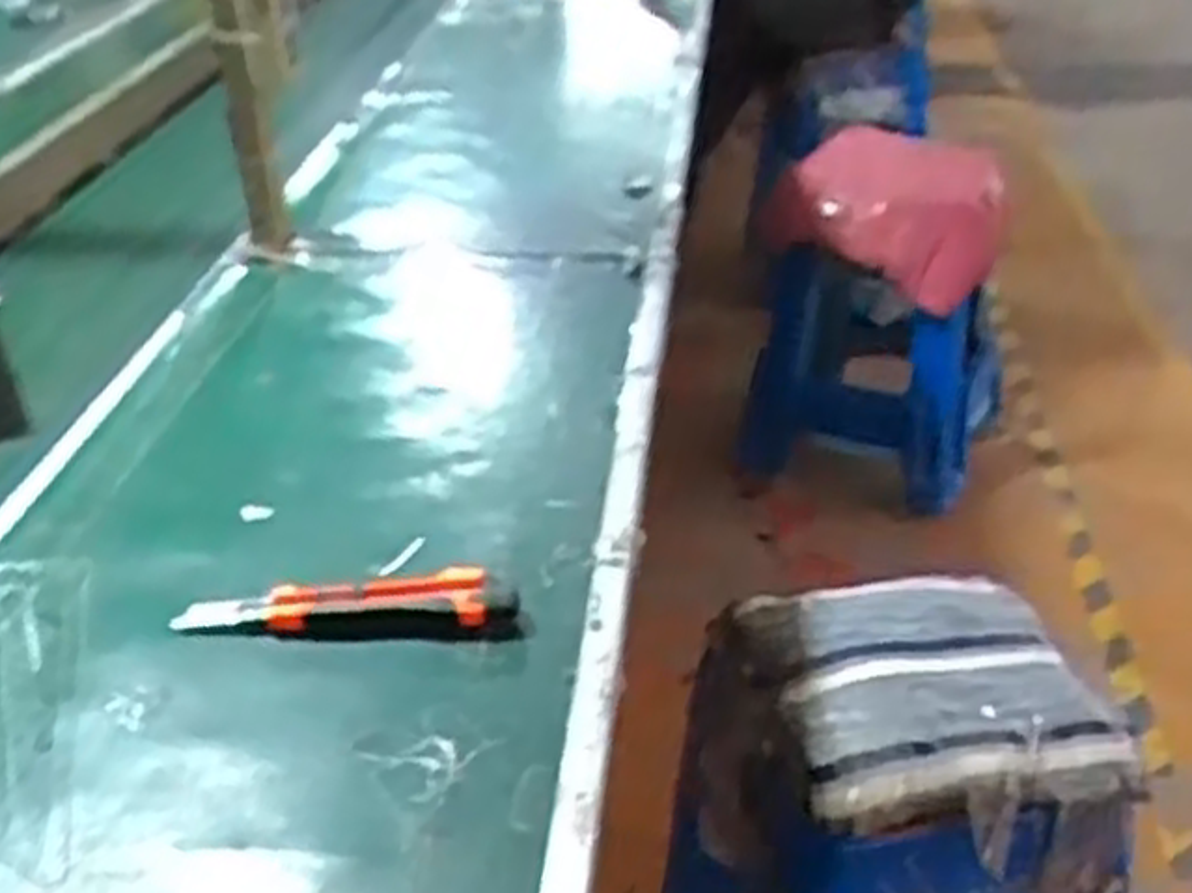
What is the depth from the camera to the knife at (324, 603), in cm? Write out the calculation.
Edge pixels: (184, 609), (520, 600)
Physical span across the view ≈ 19.3 cm
Apparent span = sqrt((520 - 184)^2 + (609 - 600)^2) = 336 px
Focal length ≈ 1360 px
Depth = focal length * physical span / apparent span = 1360 * 19.3 / 336 = 78.1 cm
